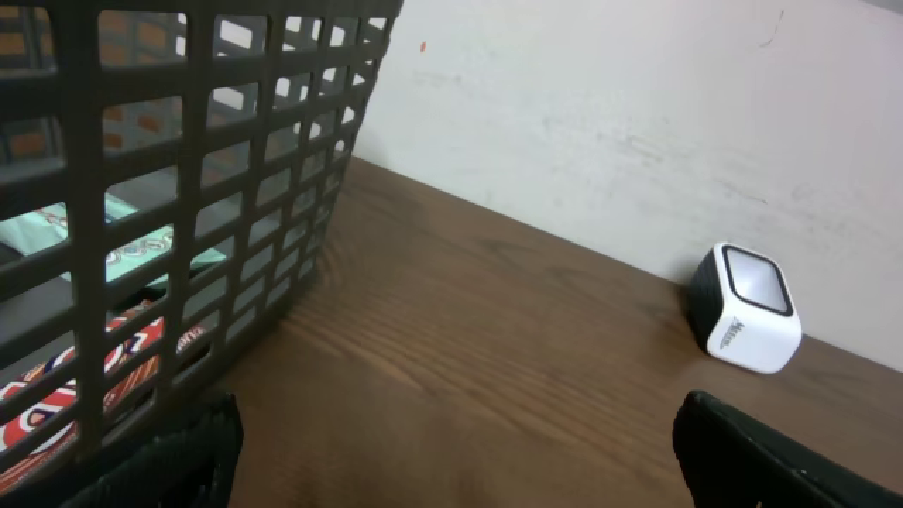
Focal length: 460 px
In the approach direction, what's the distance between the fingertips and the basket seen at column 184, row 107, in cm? Approx. 6.9 cm.
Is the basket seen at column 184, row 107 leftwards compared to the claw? Yes.
